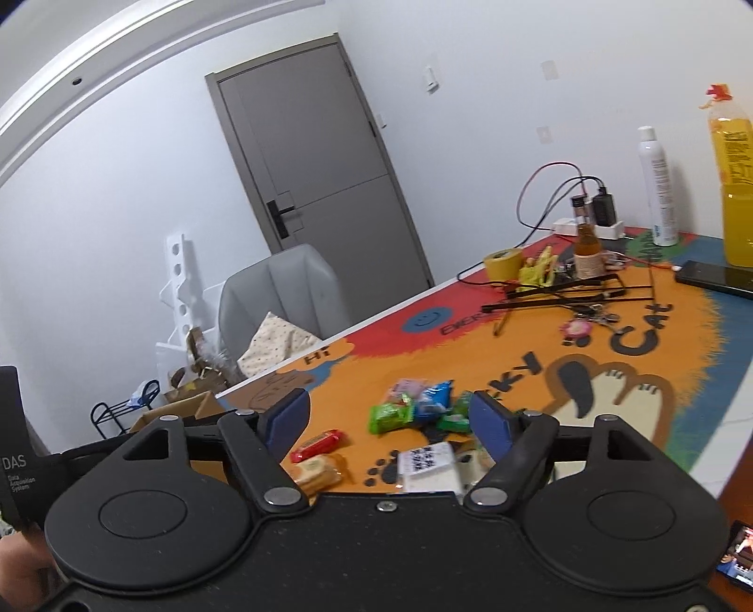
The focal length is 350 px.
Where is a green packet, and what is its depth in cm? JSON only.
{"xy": [385, 417], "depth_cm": 37.7}
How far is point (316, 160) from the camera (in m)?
1.923
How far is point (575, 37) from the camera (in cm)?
54.5
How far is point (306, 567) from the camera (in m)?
0.040
